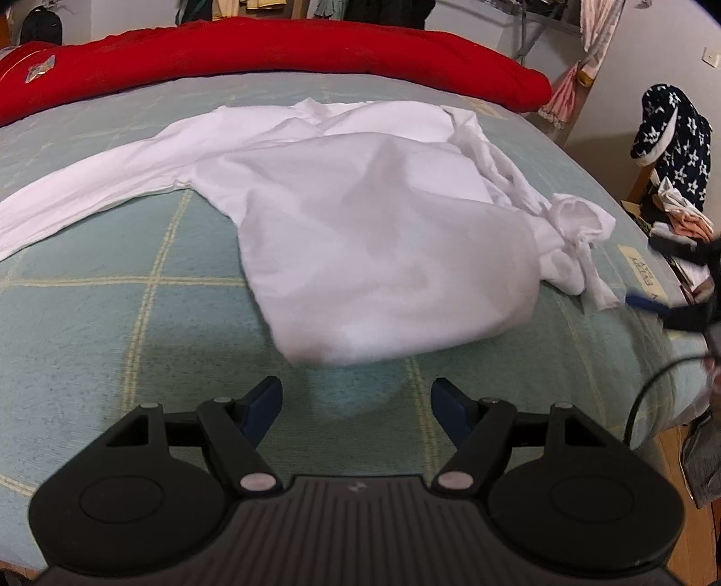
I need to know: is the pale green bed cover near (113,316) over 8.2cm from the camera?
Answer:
yes
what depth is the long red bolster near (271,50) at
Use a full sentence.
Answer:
The distance between the lens and the long red bolster near (271,50) is 51.9cm.
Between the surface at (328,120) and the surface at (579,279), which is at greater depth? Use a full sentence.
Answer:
From the camera's viewpoint, the farther of the surface at (328,120) and the surface at (579,279) is the surface at (328,120).
